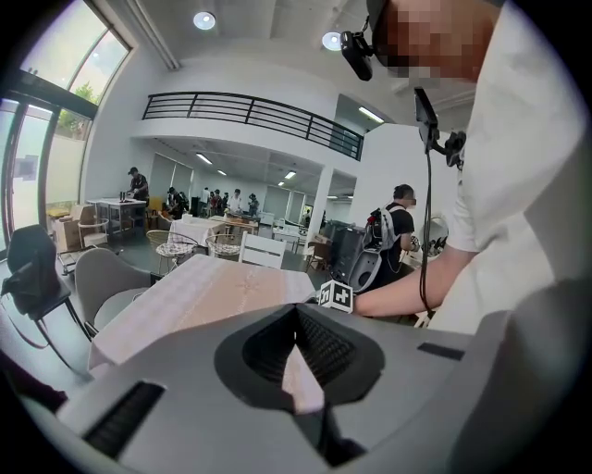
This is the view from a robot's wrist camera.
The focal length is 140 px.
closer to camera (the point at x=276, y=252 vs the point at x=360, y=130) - The point at x=276, y=252.
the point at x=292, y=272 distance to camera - 0.8m.
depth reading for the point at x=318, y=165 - 3.3m.
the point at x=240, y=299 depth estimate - 0.5m.
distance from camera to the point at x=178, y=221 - 1.6m.
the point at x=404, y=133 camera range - 2.0m.
